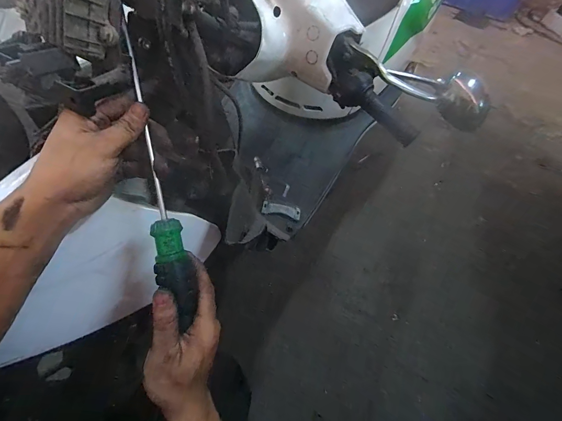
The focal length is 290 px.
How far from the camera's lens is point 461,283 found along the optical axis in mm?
765

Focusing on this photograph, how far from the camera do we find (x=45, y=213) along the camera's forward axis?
24.5 cm

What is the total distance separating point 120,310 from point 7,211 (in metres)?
0.188

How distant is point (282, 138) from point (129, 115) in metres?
0.573

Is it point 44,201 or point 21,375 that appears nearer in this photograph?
point 44,201

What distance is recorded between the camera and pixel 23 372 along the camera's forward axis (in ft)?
1.528

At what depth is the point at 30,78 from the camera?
0.817ft

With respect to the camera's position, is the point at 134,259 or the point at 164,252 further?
the point at 134,259

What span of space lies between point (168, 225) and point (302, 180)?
504mm

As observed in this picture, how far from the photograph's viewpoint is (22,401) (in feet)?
1.504

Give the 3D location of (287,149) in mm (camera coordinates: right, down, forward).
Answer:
(16, -168, 805)

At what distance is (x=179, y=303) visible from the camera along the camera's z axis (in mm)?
282

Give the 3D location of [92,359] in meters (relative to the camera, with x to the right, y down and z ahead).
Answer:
(-0.336, 0.266, 0.524)

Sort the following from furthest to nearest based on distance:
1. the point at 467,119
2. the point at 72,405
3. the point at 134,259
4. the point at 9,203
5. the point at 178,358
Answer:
the point at 467,119 > the point at 72,405 > the point at 134,259 > the point at 178,358 > the point at 9,203

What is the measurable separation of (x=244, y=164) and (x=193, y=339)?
502 millimetres

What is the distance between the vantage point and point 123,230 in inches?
13.17

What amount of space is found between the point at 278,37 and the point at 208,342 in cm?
44.9

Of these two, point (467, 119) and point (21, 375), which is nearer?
point (21, 375)

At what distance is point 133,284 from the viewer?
36.5 centimetres

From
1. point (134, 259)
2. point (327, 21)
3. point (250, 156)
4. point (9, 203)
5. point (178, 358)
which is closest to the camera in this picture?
point (9, 203)

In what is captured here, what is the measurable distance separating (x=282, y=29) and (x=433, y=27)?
2.309 metres

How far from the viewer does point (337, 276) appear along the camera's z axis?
0.975 meters

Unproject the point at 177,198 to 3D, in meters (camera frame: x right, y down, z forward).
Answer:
(-0.136, -0.016, 0.387)
